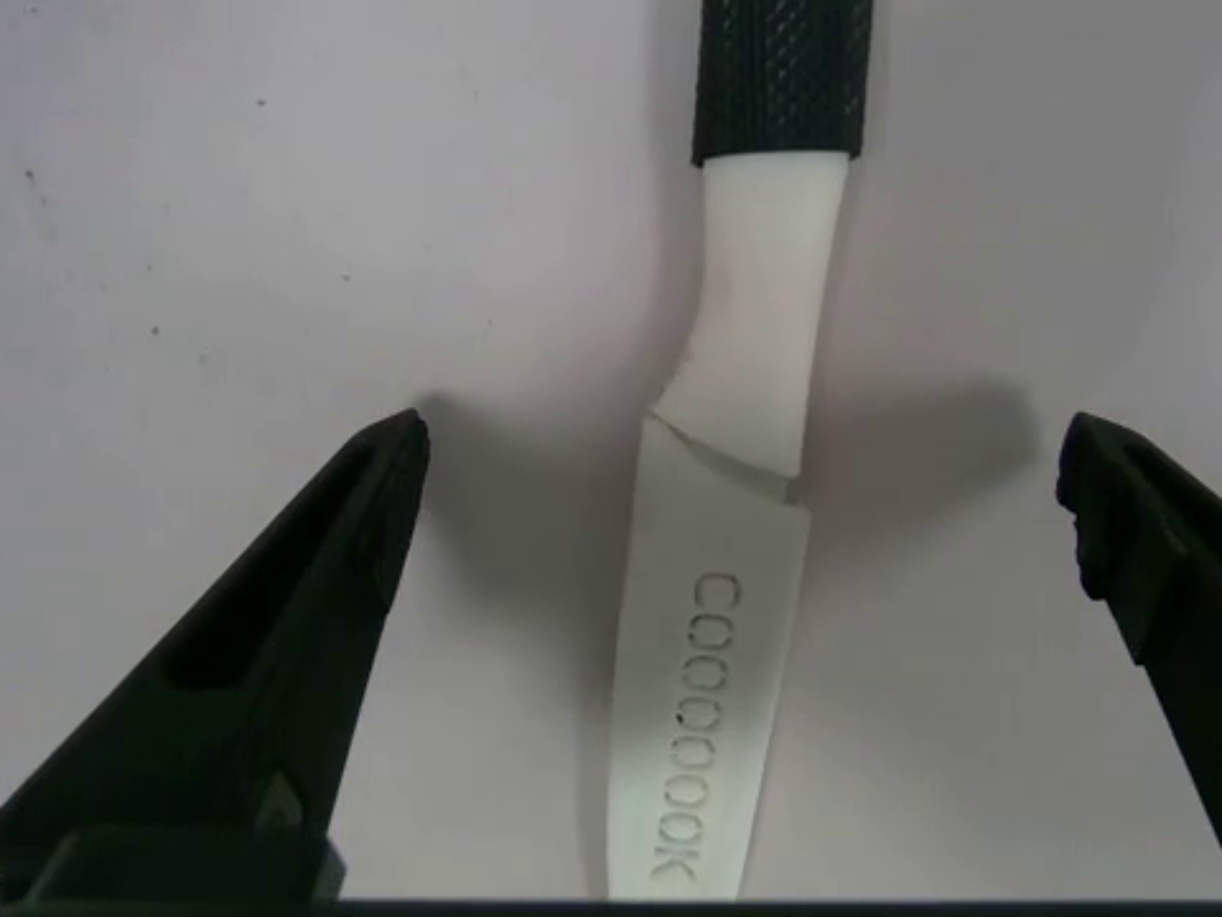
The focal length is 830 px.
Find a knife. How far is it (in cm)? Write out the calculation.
Position in the image: (721, 518)
Endpoints: (643, 436), (799, 457)
Size in the image = sqrt((799 - 643)**2 + (457 - 436)**2) = 157 px
Real size ~ 2.3 cm
Depth = focal length * real size / size in the image = 830 * 2.3 / 157 = 12.2 cm
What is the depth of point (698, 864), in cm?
14.2
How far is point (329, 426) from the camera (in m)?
0.130
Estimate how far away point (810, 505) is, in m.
0.134
